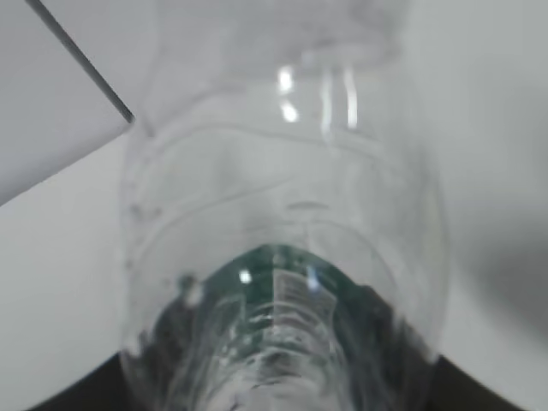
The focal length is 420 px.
**Need the camera-distance difference: the spot at [50, 240] minus the spot at [467, 134]. Answer in m.**
The gap is 0.048 m.

**Need the camera-distance difference: the spot at [28, 384] minus the spot at [482, 282]. Answer in m.**
The gap is 0.039 m.

**Need the camera-distance difference: the spot at [44, 337] minus the spot at [527, 334]. Answer in m.**
The gap is 0.073 m.

**How far does the spot at [91, 40] lie from the point of view of this shot (m)?**
0.326 m.

